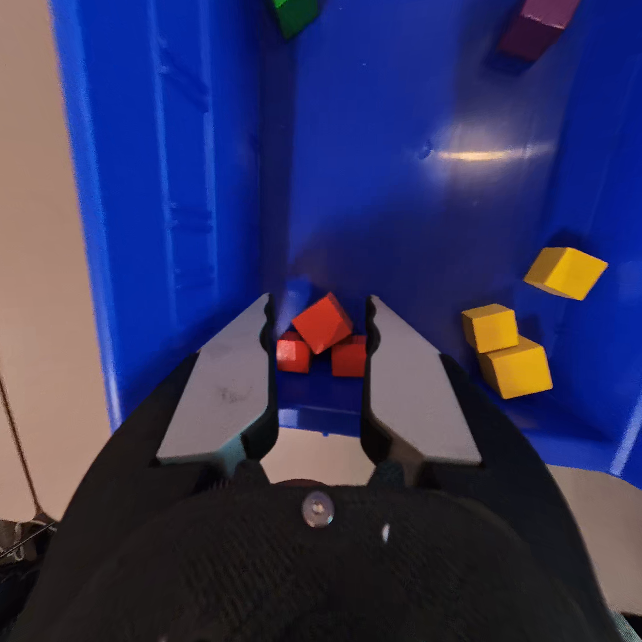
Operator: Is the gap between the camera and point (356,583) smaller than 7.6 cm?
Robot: yes
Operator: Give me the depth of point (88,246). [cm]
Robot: Close to 7.6 cm.
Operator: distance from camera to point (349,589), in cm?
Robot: Somewhere near 4.1 cm.
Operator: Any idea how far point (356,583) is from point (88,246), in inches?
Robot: Straight line: 3.9 in.
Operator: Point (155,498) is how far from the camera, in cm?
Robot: Somewhere near 5.4 cm.
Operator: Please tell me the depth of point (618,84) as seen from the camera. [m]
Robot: I'd estimate 0.129 m.
